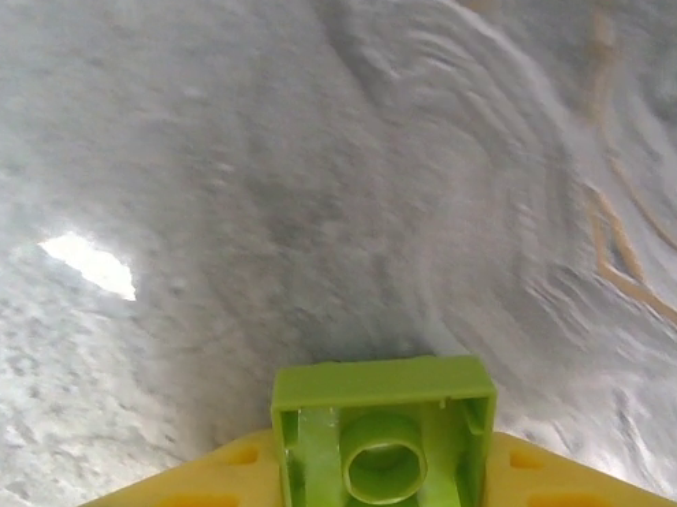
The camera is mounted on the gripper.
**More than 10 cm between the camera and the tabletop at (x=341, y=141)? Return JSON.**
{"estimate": false}

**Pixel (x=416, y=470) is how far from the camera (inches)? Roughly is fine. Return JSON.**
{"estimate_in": 3}

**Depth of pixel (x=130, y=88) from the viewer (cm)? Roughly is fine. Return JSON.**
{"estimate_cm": 7}

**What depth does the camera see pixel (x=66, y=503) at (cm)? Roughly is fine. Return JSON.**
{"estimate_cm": 10}

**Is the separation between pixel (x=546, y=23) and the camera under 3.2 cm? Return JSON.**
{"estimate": false}

